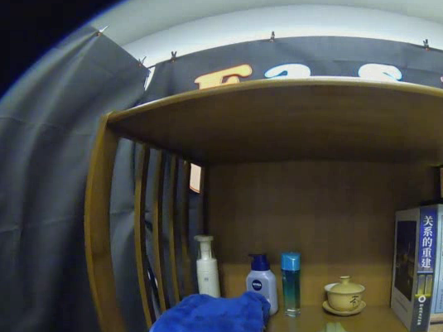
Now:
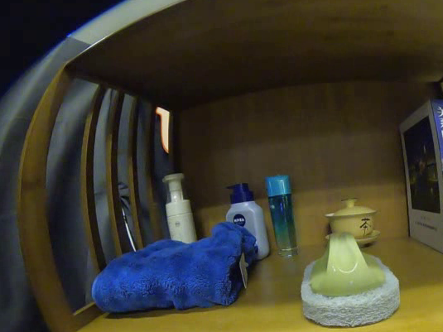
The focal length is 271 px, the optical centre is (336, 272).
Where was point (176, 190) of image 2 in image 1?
[206, 251]
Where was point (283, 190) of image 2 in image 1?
[294, 266]
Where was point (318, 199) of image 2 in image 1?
[320, 271]
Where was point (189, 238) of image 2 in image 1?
[215, 293]
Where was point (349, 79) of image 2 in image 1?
[361, 163]
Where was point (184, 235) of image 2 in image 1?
[211, 289]
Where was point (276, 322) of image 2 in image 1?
out of view
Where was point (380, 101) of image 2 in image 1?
[384, 186]
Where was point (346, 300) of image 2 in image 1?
out of view
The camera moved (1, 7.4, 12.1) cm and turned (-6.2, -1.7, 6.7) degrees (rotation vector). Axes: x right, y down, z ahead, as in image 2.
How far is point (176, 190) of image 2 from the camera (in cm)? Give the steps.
Same point in image 1: (206, 251)
Lens distortion: too large to triangulate
Depth ≈ 34.8 cm
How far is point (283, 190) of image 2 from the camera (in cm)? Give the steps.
Same point in image 1: (294, 266)
Lens distortion: too large to triangulate
Depth ≈ 35.9 cm
